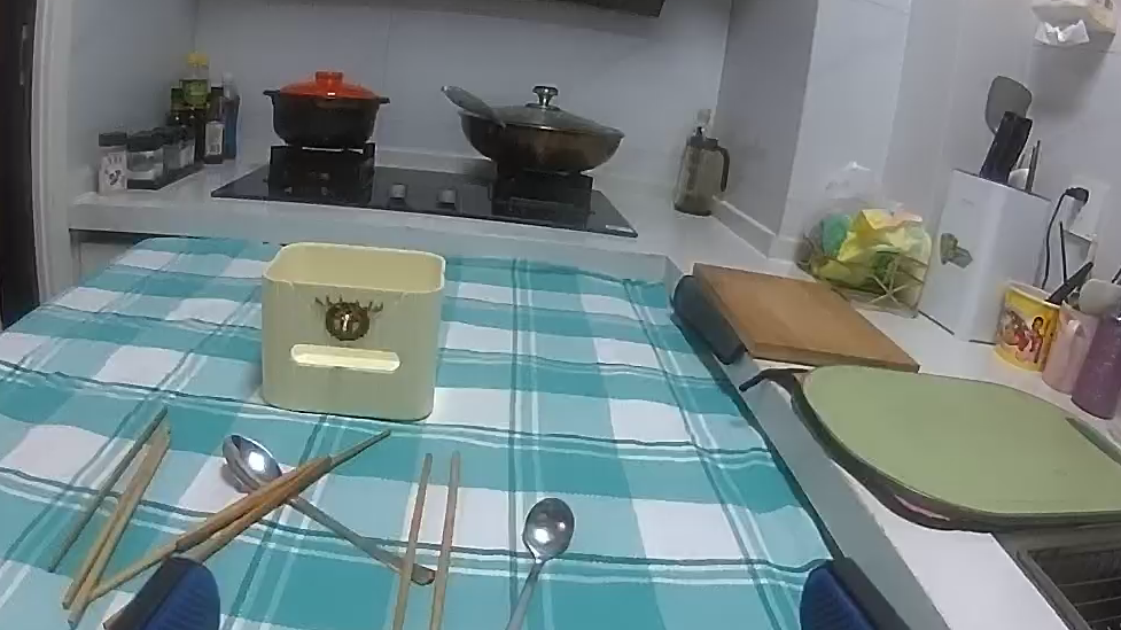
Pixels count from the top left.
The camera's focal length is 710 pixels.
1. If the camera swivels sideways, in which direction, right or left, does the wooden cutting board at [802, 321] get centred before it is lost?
right
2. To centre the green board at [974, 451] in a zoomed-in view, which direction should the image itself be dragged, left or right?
left
